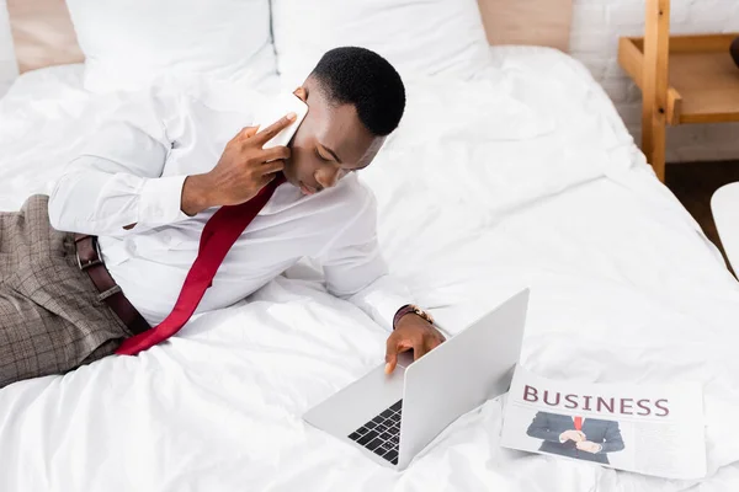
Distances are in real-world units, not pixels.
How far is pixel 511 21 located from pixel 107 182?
1658 mm

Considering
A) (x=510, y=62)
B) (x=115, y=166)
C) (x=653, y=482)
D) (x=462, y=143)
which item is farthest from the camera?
(x=510, y=62)

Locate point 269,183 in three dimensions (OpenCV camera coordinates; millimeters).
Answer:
(-153, -95, 1297)

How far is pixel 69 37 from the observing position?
2404 millimetres

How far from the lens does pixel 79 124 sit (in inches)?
79.7

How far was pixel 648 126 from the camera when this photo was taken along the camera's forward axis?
233 cm

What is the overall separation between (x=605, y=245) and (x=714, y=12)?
1332 millimetres

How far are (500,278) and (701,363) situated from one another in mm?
392

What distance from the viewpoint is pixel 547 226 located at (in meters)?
1.73

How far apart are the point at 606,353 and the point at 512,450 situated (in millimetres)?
297

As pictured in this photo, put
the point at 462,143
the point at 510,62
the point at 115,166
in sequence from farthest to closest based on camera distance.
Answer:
1. the point at 510,62
2. the point at 462,143
3. the point at 115,166

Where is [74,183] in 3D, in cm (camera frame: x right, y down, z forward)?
(-43, -9, 124)

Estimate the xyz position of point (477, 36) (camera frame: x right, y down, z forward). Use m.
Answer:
(0.29, -0.57, 2.32)

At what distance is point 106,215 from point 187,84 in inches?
13.1

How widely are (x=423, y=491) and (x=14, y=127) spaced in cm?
148

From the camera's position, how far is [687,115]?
220 cm

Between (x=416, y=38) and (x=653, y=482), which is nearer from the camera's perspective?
(x=653, y=482)

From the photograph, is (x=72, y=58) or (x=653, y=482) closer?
(x=653, y=482)

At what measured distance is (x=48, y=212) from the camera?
4.44 ft

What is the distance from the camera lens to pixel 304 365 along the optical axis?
128 centimetres

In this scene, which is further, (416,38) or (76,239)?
(416,38)

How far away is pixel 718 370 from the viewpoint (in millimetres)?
1277

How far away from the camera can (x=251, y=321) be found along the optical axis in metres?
1.37
